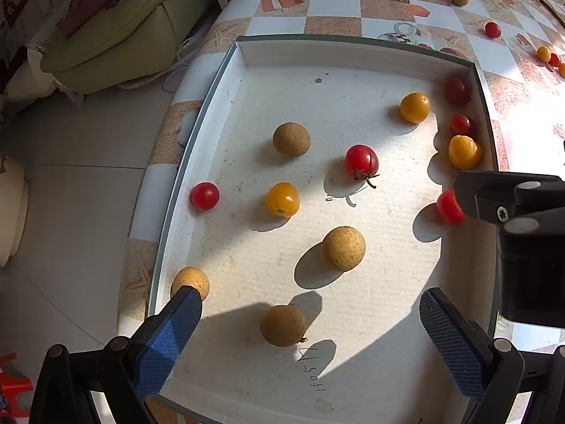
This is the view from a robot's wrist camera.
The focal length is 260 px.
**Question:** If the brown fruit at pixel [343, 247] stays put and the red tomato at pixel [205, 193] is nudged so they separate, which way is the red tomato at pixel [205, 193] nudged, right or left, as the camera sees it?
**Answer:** left

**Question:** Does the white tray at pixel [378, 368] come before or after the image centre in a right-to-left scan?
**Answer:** before

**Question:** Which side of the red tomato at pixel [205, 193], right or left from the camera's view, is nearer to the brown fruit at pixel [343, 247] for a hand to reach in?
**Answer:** right

